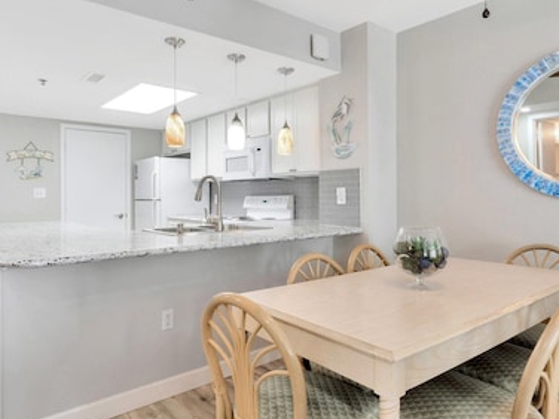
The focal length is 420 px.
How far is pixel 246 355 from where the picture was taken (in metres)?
1.16

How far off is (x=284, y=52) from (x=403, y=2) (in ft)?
2.64

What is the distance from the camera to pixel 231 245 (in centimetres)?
239

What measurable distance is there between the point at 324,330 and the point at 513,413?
0.53m

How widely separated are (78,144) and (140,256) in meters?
3.55

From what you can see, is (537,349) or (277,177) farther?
(277,177)

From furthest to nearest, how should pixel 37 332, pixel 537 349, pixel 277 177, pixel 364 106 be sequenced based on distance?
pixel 277 177 → pixel 364 106 → pixel 37 332 → pixel 537 349

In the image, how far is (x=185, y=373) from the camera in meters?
2.43

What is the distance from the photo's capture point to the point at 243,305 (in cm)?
110

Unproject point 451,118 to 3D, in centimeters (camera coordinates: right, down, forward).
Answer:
(116, -62, 291)

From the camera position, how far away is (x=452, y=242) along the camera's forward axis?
2927 mm

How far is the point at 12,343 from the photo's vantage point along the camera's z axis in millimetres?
1838

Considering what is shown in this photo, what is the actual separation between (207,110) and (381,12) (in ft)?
7.16

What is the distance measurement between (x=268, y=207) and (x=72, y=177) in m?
2.55

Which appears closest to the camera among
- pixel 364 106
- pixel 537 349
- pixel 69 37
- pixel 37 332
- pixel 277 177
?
pixel 537 349

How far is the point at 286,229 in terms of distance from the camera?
3138 mm

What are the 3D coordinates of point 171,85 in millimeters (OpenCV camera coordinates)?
(-888, -1016, 3387)

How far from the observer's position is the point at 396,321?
1315mm

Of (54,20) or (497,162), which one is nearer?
(54,20)

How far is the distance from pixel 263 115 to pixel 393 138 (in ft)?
4.23

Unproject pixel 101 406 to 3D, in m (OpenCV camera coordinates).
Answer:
(-0.91, 1.00, 2.09)

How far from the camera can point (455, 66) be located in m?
2.87
